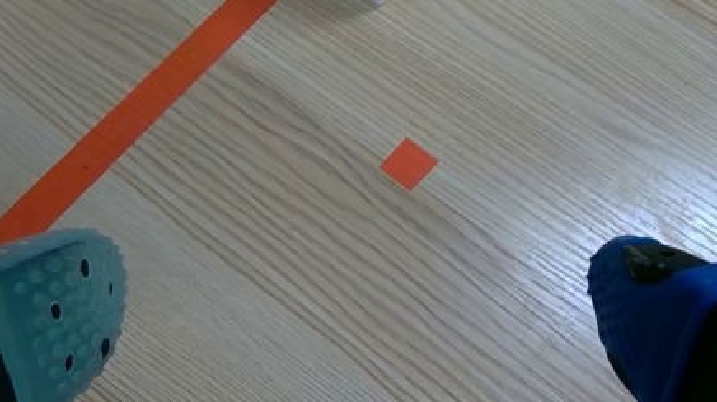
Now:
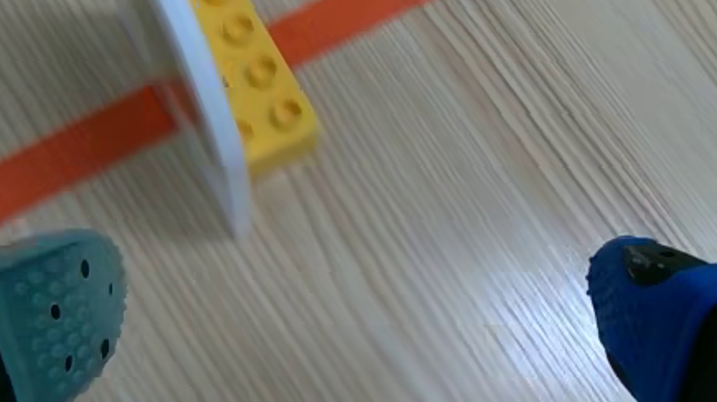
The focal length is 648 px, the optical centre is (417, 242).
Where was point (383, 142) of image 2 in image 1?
out of view
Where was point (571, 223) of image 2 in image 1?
out of view
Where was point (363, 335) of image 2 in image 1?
[477, 35]
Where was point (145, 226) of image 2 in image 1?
[320, 16]
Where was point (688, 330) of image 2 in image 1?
on the gripper
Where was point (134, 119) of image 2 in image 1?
out of view
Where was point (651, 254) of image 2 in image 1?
on the gripper
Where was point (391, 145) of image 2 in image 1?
out of view
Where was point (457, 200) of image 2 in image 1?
out of view
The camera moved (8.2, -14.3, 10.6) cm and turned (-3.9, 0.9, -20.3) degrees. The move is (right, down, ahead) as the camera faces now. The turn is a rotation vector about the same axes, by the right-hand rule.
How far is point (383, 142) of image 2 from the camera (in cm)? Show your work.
Same point in image 1: out of view, so can't triangulate
Estimated depth ≈ 23.1 cm
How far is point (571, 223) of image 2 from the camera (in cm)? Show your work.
Same point in image 1: out of view, so can't triangulate
Estimated depth ≈ 23.5 cm
